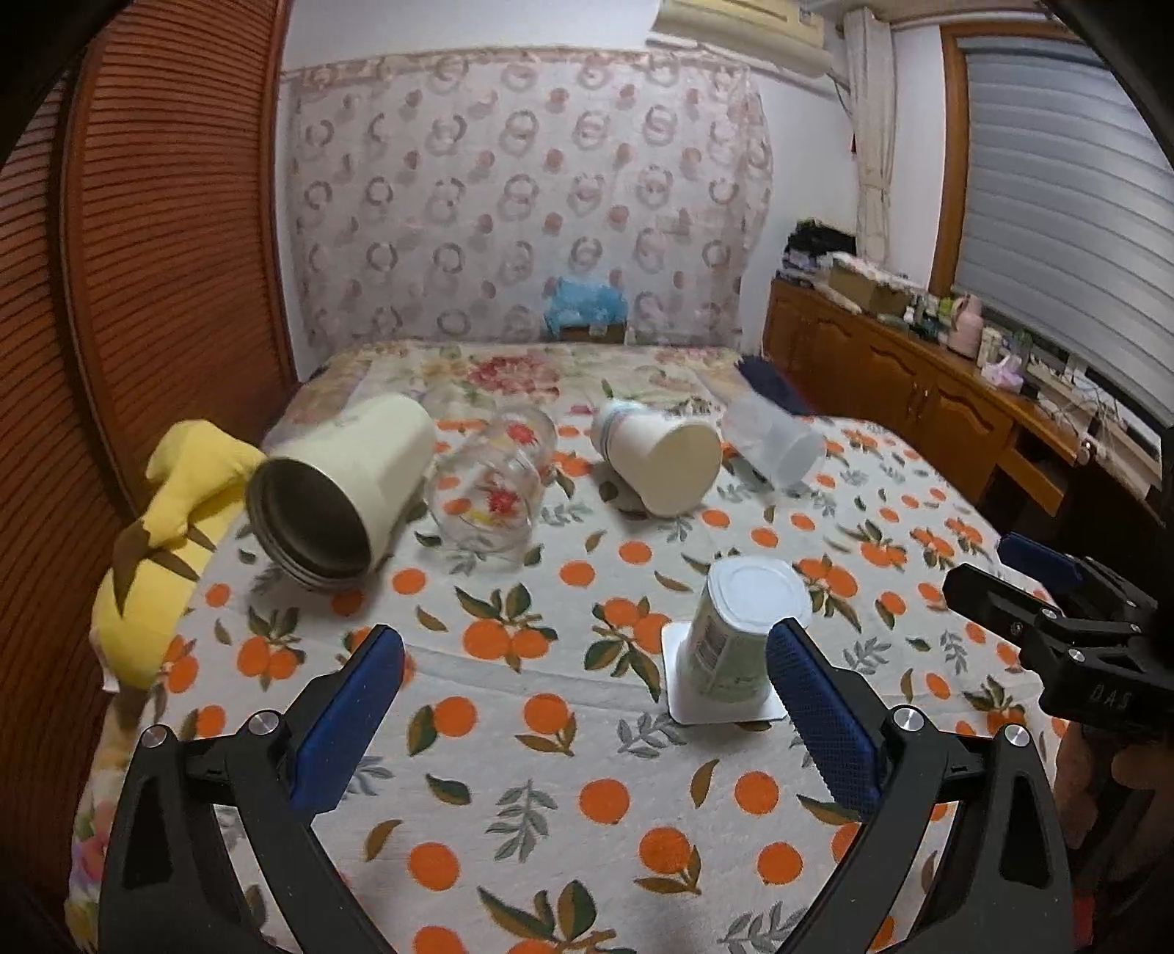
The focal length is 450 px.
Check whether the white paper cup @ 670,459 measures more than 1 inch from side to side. yes
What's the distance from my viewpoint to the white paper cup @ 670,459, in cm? Depth: 29.0 centimetres.
